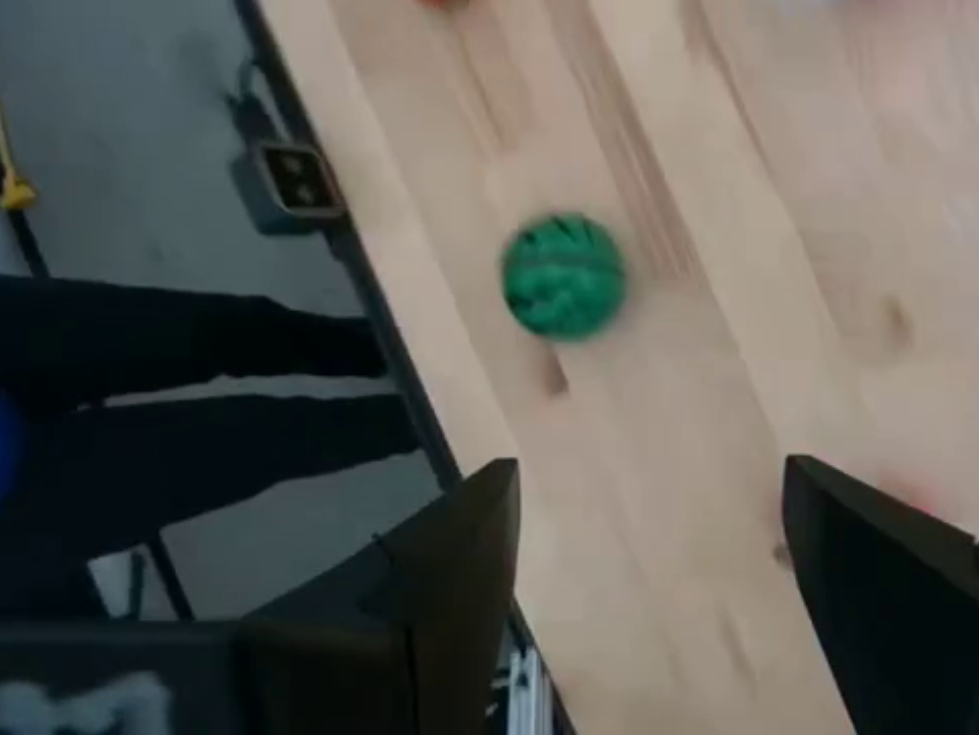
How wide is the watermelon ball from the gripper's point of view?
0.06m

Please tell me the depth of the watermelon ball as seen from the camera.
0.30m

